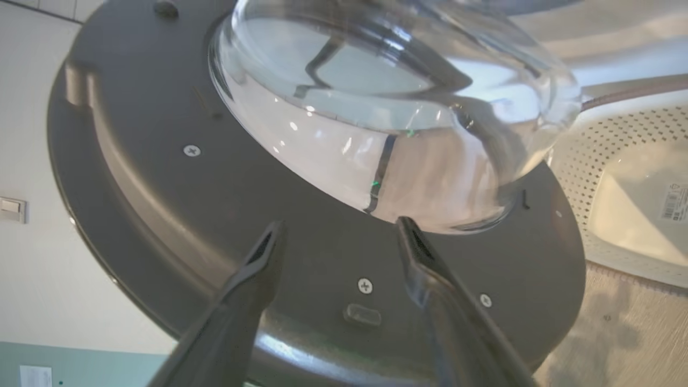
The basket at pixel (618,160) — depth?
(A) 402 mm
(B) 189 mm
(A)
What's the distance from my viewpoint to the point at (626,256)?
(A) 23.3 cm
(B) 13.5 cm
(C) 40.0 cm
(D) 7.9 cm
(C)
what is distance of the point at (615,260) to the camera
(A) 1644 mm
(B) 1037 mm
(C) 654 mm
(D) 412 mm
(D)
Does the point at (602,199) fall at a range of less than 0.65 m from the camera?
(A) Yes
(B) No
(A)
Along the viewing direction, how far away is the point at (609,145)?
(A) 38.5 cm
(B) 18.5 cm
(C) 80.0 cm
(A)
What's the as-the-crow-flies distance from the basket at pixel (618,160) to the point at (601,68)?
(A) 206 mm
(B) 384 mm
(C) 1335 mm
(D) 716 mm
(A)
